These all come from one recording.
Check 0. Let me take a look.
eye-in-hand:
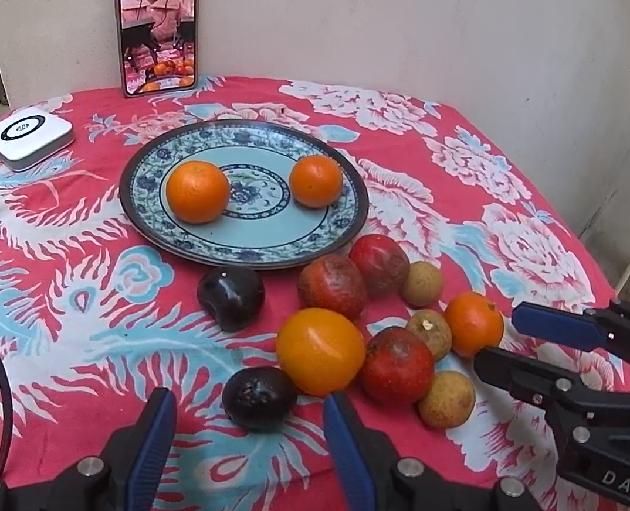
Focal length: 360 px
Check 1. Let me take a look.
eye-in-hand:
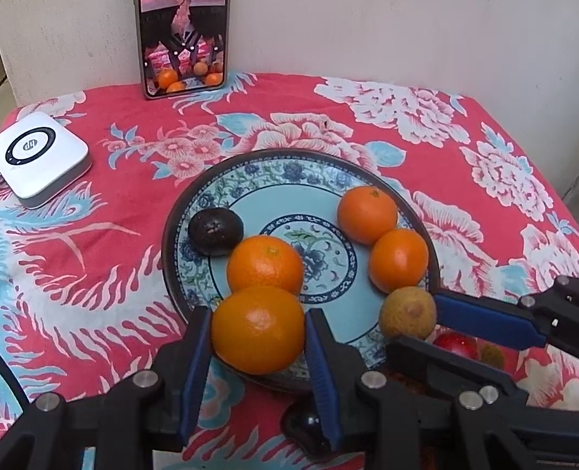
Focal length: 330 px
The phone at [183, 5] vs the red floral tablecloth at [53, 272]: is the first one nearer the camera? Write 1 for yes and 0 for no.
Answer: 0
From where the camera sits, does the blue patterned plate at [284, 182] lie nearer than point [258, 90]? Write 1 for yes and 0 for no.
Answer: 1
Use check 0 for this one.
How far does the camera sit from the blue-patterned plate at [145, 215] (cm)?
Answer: 17.7 centimeters.
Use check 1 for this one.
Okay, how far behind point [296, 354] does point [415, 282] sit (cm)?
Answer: About 4.4 centimeters further away.
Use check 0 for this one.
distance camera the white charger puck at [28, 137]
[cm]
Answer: About 20.4 centimeters from the camera.
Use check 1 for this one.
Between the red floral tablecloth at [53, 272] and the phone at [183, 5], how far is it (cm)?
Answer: I get 21.3 centimeters.
